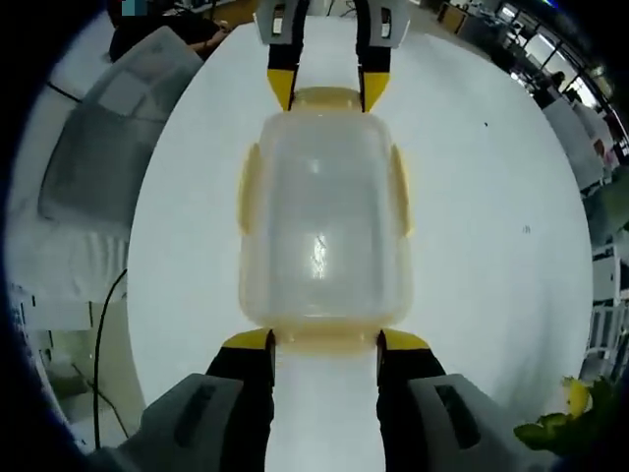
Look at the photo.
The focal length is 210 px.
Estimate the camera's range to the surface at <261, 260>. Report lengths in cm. The surface at <261, 260> sits about 19.3 cm away.
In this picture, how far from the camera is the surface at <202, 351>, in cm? Estimated at 17.5 cm.
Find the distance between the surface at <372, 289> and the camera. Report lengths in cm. Its depth is about 19.4 cm.
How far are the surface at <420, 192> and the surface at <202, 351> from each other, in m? Approximately 0.305 m.
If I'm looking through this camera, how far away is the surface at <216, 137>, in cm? That's 23.3 cm.
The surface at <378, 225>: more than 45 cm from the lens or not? No.
